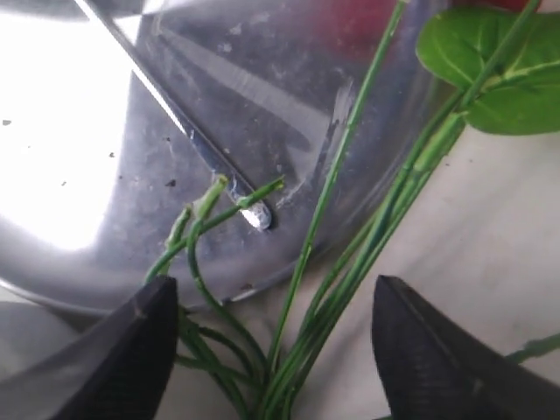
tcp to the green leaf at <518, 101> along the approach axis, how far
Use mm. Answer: 38 mm
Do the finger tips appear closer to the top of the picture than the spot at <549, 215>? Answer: no
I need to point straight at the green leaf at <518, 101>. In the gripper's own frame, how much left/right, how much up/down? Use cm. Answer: right: 7.8 cm, then up: 5.1 cm
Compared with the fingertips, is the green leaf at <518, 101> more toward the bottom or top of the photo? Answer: top
